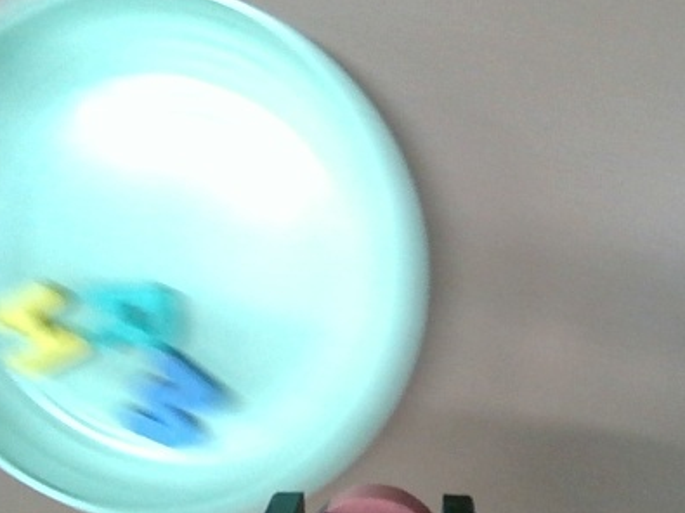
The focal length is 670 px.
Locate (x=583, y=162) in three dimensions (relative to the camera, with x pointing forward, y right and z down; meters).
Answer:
(0.246, 0.090, -0.035)

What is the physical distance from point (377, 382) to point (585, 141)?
118 millimetres

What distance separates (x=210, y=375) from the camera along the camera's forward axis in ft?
0.901

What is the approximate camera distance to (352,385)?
0.251 meters

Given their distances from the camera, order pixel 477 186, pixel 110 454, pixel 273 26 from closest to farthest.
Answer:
pixel 273 26 < pixel 477 186 < pixel 110 454

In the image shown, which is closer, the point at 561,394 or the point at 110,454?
the point at 561,394

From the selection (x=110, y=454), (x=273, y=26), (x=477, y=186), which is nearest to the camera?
(x=273, y=26)

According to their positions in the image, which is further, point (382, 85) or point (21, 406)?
point (21, 406)

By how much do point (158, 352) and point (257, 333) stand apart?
0.040 meters

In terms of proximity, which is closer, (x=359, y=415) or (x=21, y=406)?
(x=359, y=415)

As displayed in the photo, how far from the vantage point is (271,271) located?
0.873 ft

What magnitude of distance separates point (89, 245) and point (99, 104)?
0.054 m

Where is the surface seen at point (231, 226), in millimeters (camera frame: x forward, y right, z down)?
(267, -42, -11)

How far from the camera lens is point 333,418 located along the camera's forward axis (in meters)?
0.253

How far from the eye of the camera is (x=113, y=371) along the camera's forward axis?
282mm

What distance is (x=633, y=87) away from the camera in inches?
9.48

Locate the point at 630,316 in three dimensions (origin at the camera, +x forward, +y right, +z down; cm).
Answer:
(24.9, 11.1, 2.3)

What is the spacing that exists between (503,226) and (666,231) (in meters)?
0.062

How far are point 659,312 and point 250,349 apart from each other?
161mm

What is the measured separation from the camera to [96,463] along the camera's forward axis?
0.278 metres

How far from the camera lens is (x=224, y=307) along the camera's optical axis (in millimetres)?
271

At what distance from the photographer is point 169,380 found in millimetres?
276

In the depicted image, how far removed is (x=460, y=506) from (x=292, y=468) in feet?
0.389
